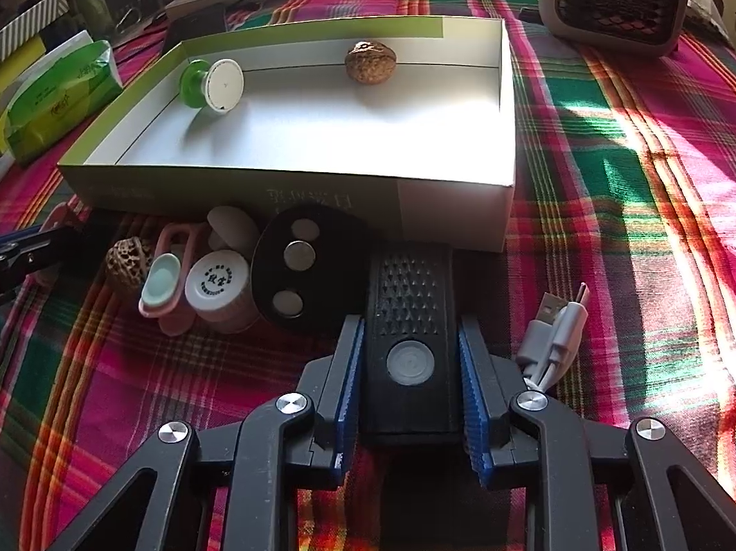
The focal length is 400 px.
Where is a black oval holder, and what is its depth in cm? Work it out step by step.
Pixel: (306, 273)
Endpoints: (251, 262), (368, 273)
Size in pixels = sqrt((368 - 251)^2 + (273 - 262)^2) = 118 px
Physical size ≈ 4.0 cm
Depth = focal length * physical size / size in pixels = 400 * 4.0 / 118 = 13.6 cm
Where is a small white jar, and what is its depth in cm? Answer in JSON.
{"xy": [220, 289], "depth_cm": 12.6}
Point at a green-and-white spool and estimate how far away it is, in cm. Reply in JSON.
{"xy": [213, 87], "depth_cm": 21.1}
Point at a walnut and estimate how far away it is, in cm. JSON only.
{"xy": [371, 61], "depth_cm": 21.4}
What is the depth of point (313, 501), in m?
0.10
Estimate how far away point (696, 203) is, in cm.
15.6
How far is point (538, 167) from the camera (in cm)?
17.7
